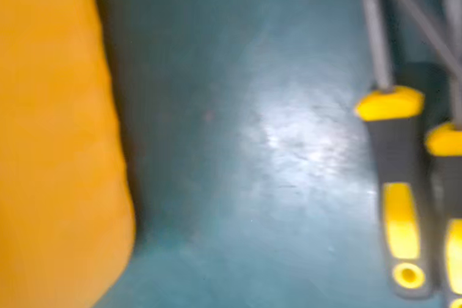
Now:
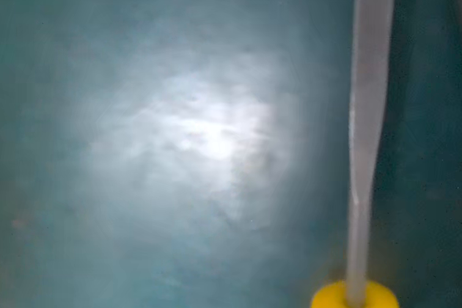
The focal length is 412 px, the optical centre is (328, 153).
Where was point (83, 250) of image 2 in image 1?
[246, 137]
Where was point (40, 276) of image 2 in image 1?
[215, 159]
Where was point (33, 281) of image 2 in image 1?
[211, 164]
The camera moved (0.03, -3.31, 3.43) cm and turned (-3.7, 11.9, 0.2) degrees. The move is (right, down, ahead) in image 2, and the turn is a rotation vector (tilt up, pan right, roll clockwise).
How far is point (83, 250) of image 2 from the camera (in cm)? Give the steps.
Match in image 1: (246, 137)
Lens distortion: small, but non-square pixels can throw off triangulation
Depth ≈ 9.1 cm
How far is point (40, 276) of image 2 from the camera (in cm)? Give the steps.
Match in image 1: (215, 159)
Lens distortion: small, but non-square pixels can throw off triangulation
Depth ≈ 9.5 cm
